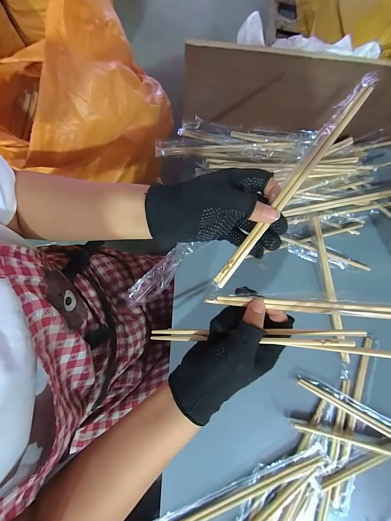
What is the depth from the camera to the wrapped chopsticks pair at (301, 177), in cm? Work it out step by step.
Edges: (375, 72), (213, 284)
Physical size across the view ≈ 27.9 cm
Apparent size = sqrt((375 - 213)^2 + (284 - 72)^2) = 267 px
Focal length ≈ 230 px
Depth = focal length * physical size / apparent size = 230 * 27.9 / 267 = 24.0 cm
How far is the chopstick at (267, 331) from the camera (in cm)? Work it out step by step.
Edges: (152, 331), (367, 333)
Physical size across the view ≈ 24.7 cm
Apparent size = sqrt((367 - 152)^2 + (333 - 331)^2) = 215 px
Depth = focal length * physical size / apparent size = 230 * 24.7 / 215 = 26.4 cm
